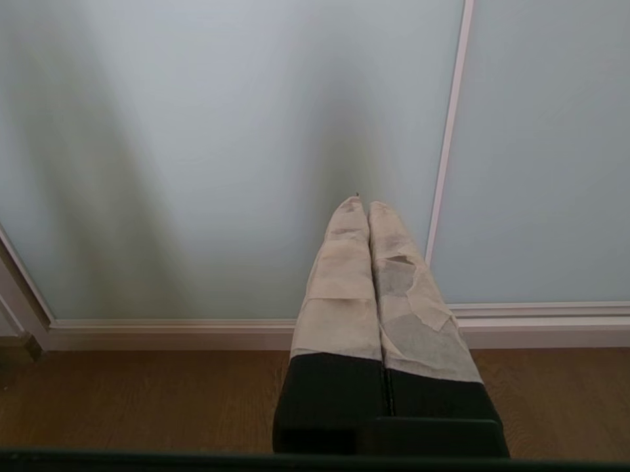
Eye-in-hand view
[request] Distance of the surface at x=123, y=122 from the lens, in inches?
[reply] approx. 26.4 in
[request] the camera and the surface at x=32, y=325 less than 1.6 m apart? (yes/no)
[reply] yes
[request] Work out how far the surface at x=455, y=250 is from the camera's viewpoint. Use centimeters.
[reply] approx. 81.1 cm
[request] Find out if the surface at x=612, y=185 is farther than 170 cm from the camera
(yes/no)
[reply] no
